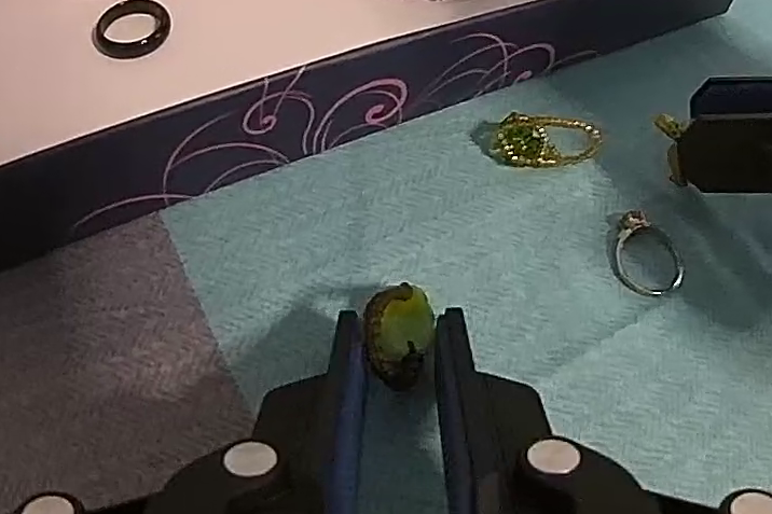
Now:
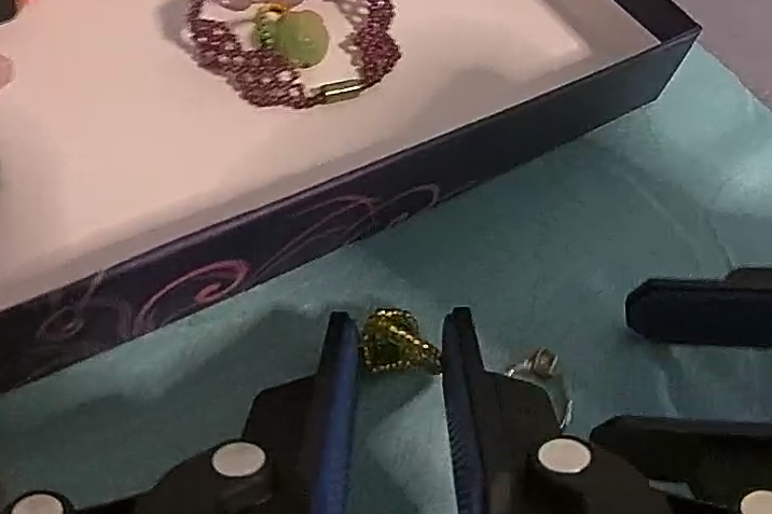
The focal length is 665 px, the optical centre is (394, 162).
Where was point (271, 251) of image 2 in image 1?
[425, 81]
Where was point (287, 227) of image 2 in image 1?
[442, 55]
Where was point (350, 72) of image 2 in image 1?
out of view
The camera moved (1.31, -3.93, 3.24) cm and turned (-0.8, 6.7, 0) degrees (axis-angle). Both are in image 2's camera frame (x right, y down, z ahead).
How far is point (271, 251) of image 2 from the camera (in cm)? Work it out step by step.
In image 1: (425, 81)
Lens distortion: small
Corrected for the turn = (425, 81) rotated by (0.8, -6.7, 0) degrees = (347, 71)
Shift in y = 71 - 251 = -180 px
Pixels from centre = 71 - 162 = -91 px
Depth = (focal length * move down - pixels from centre * move ahead) / shift = (665 * (-3.93) - (-91) * 3.24) / (-180) = (-2613.45 - (-294.84)) / (-180) = -2318.61 / (-180) = 12.9 cm
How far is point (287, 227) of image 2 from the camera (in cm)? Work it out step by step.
In image 1: (442, 55)
Lens distortion: small
Corrected for the turn = (442, 55) rotated by (0.8, -6.7, 0) degrees = (364, 46)
Shift in y = 46 - 227 = -181 px
Pixels from centre = 46 - 162 = -116 px
Depth = (focal length * move down - pixels from centre * move ahead) / shift = (665 * (-3.93) - (-116) * 3.24) / (-181) = (-2613.45 - (-375.84)) / (-181) = -2237.61 / (-181) = 12.4 cm
